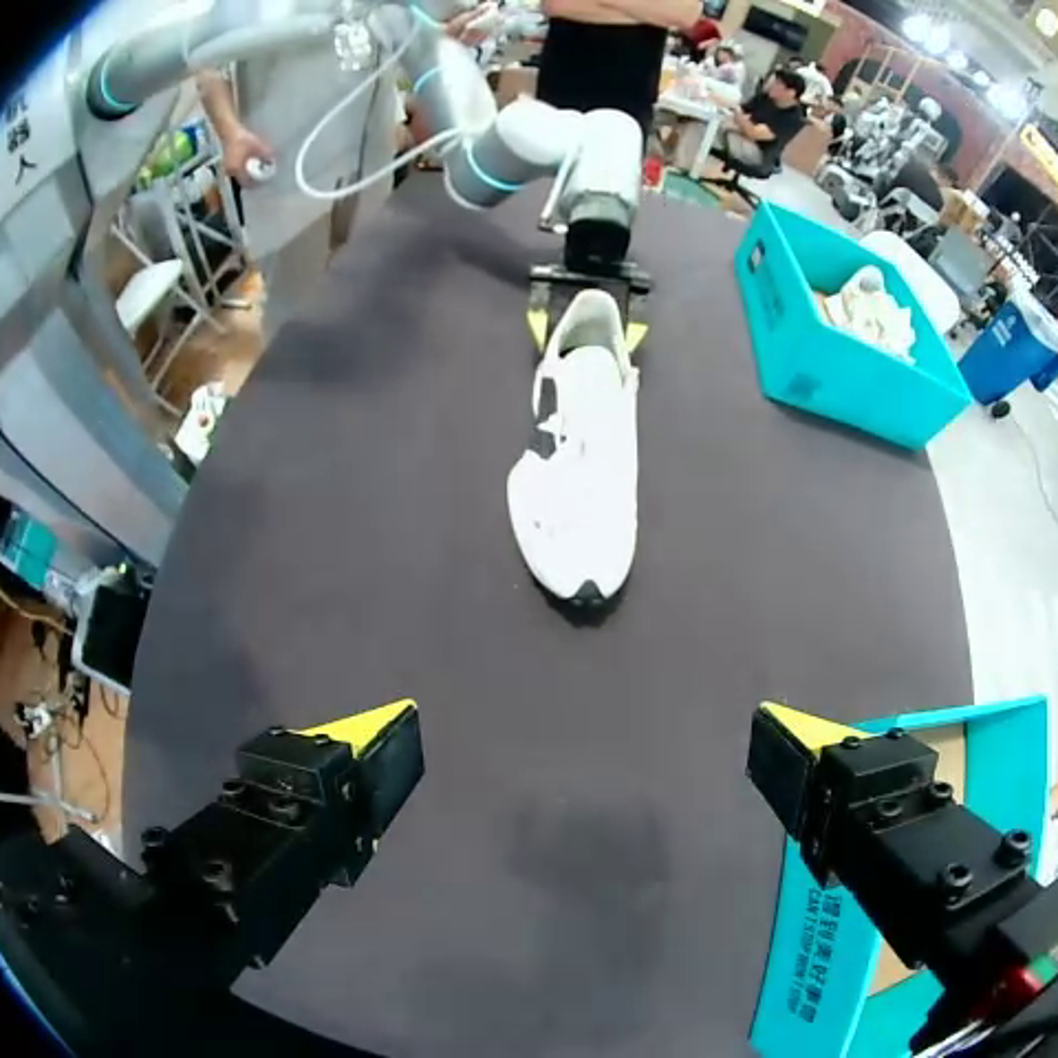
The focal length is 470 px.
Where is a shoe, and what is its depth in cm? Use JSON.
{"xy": [574, 474], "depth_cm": 35.8}
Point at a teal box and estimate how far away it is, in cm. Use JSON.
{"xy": [818, 369], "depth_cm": 49.3}
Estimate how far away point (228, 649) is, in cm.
31.3
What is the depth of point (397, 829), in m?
0.29
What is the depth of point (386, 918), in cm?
25.6
